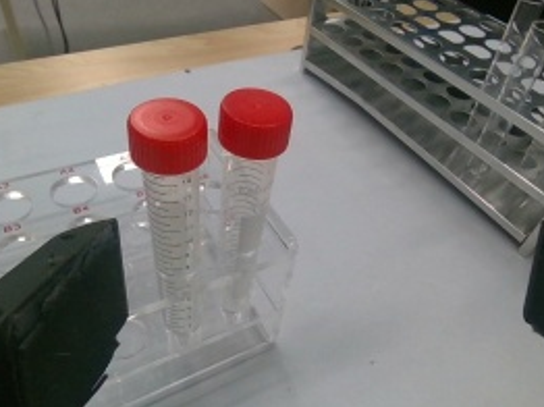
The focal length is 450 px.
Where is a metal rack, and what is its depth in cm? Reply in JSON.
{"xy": [401, 44], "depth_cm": 30.0}
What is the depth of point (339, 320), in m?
0.232
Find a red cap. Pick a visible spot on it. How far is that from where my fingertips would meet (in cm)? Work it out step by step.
Where the fingertips would meet: at (318, 240), depth ≈ 11.2 cm
Red cap: at (167, 121), depth ≈ 11.6 cm
Ahead = object depth − fingertip depth = 11.6 − 11.2 = 0.4 cm
Right of the fingertips ≈ -3.8 cm
Down from the fingertips ≈ -3.1 cm
Distance = √(ahead² + right² + down²) = √(0.4² + (-3.8)² + (-3.1)²) = 4.9 cm
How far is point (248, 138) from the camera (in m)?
0.123
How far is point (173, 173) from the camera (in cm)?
11.9
